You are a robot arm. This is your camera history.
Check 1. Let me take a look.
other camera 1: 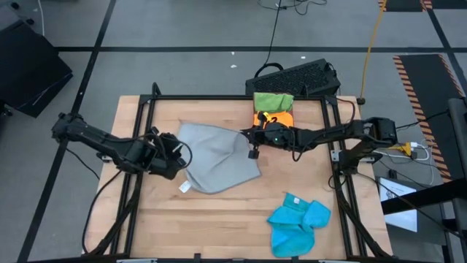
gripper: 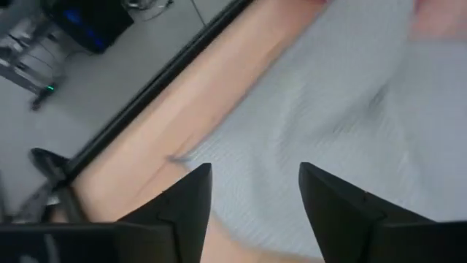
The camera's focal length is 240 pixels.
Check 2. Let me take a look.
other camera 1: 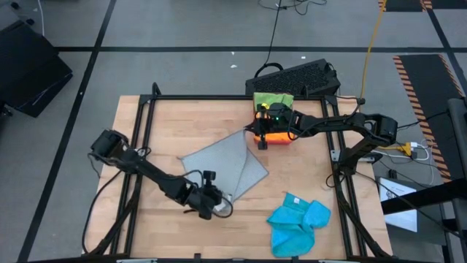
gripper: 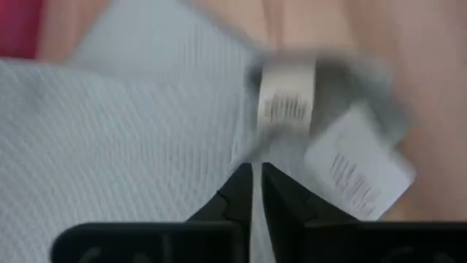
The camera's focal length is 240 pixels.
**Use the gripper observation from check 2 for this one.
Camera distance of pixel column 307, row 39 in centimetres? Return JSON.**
{"answer_cm": 15.7}

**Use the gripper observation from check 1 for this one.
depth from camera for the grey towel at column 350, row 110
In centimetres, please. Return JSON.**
{"answer_cm": 29.3}

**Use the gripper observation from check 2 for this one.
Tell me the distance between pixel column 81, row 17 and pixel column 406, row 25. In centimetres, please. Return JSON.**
{"answer_cm": 29.8}

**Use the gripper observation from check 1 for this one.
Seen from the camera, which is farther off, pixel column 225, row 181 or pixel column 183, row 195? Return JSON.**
{"answer": "pixel column 225, row 181"}

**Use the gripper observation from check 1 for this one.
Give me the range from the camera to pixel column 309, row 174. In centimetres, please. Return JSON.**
{"answer_cm": 9.2}

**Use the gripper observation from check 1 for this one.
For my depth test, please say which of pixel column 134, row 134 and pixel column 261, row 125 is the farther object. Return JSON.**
{"answer": "pixel column 134, row 134"}

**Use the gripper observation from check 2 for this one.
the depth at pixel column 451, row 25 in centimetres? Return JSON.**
{"answer_cm": 12.9}

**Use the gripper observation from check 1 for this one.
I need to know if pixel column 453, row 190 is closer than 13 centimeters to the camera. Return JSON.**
{"answer": false}

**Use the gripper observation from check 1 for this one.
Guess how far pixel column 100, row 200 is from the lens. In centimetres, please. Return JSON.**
{"answer_cm": 35.3}

